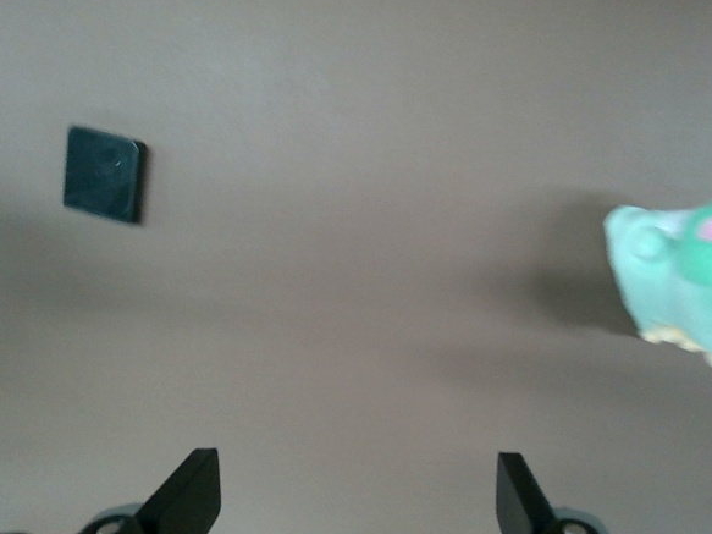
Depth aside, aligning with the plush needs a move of 221 mm right and 54 mm up.
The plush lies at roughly 323 mm from the camera.
